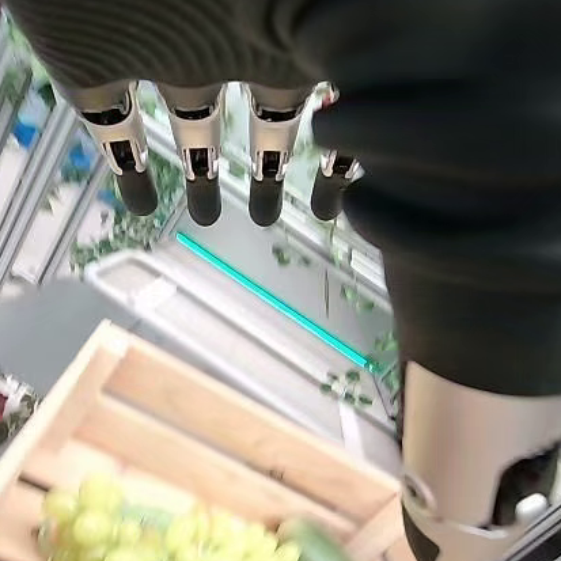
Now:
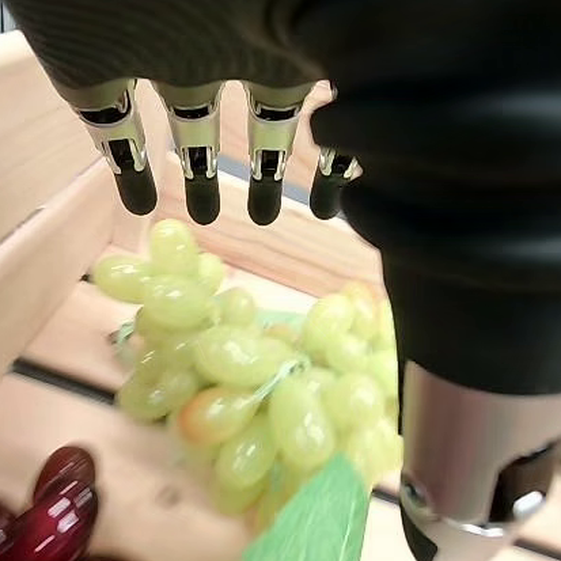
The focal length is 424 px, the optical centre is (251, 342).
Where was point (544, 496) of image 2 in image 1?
on the gripper
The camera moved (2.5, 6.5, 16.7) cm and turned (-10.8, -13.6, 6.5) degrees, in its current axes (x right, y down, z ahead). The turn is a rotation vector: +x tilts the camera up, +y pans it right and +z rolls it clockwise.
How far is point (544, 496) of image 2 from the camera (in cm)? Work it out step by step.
Same point in image 1: it moves with the camera, so can't triangulate
Depth ≈ 7.5 cm
